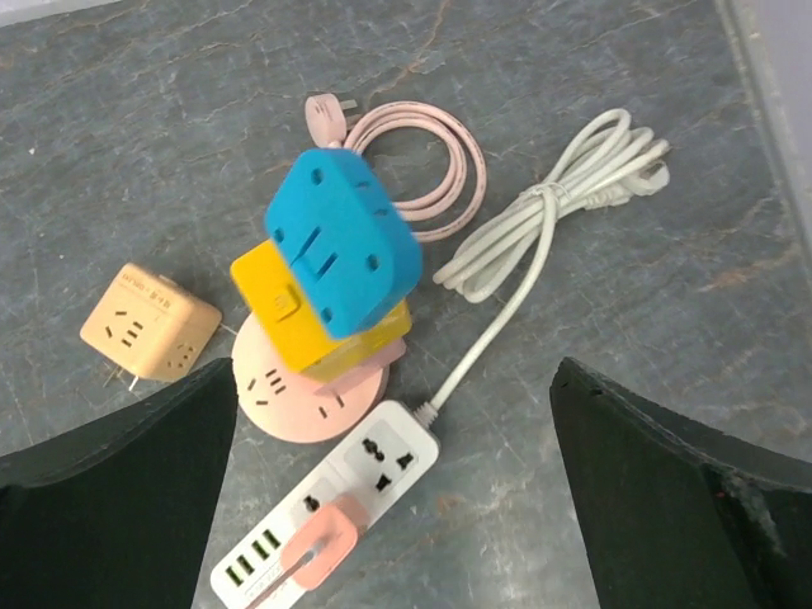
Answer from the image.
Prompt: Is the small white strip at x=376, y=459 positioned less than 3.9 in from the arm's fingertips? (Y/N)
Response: N

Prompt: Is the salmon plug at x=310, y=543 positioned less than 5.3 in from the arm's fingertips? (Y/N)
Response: N

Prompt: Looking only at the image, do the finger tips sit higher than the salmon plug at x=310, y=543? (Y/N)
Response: Y

